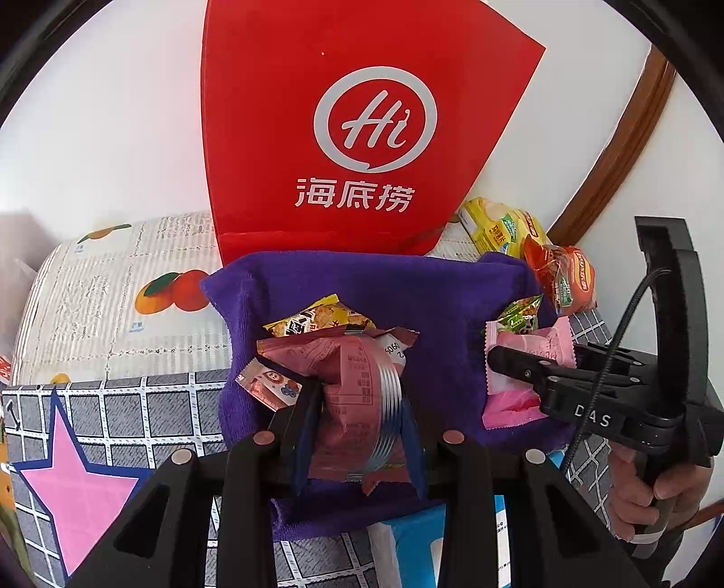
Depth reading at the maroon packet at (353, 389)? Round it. 10 centimeters
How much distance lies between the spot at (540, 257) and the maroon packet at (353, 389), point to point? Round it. 34 centimeters
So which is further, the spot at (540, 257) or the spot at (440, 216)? The spot at (540, 257)
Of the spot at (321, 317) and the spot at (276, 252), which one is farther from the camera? The spot at (276, 252)
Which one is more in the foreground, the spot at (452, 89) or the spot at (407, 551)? The spot at (407, 551)
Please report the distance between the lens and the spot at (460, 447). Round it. 7 centimeters
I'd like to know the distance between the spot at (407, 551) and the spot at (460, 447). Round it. 10 centimeters
